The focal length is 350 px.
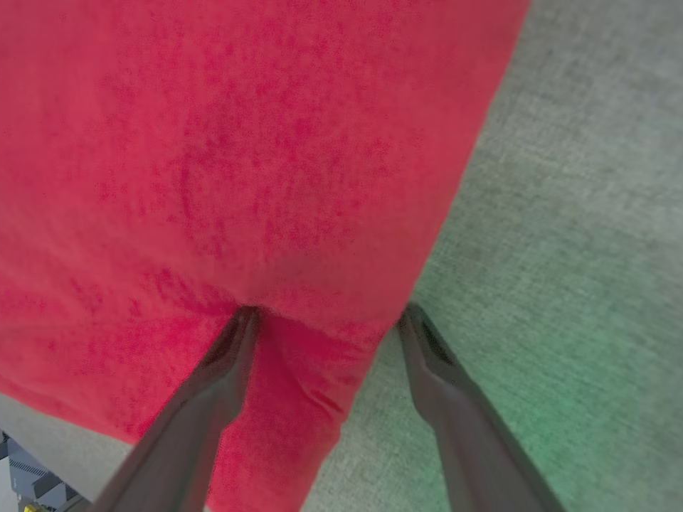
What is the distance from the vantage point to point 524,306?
0.281ft

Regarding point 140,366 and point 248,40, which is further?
point 140,366

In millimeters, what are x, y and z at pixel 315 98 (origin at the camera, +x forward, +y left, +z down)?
(85, 6, -38)

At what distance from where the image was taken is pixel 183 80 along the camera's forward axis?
0.091 metres

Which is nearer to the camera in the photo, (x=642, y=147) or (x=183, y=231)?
(x=642, y=147)

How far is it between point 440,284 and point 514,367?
0.089ft

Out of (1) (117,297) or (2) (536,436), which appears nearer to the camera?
(2) (536,436)

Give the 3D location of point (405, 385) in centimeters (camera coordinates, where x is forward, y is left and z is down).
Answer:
(9.8, -1.7, 3.5)

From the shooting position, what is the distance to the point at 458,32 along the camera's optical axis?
0.244 feet

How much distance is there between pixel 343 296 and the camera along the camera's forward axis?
9.3 cm

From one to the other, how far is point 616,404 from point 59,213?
0.550 ft

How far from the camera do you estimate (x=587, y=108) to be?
0.077 metres

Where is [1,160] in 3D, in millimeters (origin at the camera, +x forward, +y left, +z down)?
(112, 119, -33)

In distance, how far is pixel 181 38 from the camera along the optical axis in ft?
0.291

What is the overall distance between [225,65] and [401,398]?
3.96 inches

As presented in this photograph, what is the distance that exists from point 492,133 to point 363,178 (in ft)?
0.100

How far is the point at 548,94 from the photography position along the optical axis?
0.254 feet

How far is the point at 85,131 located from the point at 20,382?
11.9 centimetres

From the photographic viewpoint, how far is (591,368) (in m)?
0.085

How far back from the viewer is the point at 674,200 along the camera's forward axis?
0.077 m

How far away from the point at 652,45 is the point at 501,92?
3.0 cm
